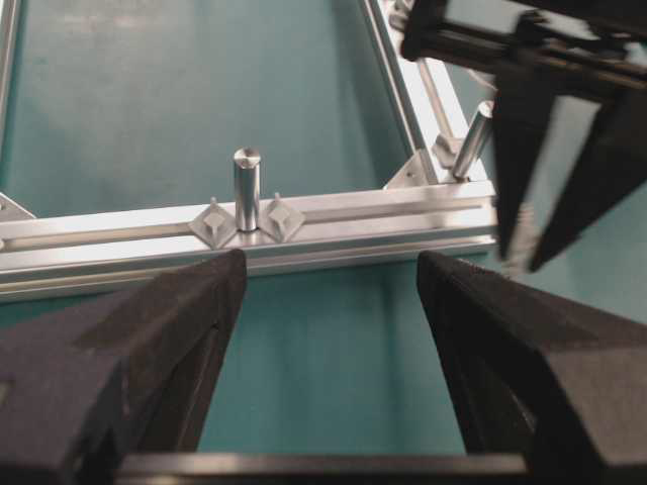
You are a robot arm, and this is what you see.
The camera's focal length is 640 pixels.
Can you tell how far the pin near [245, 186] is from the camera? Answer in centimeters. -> 29.5
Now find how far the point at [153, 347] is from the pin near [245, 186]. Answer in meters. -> 0.196
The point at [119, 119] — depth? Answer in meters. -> 0.398
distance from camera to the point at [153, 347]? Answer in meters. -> 0.103
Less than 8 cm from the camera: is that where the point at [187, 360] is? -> No
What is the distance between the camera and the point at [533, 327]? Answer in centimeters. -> 10.0
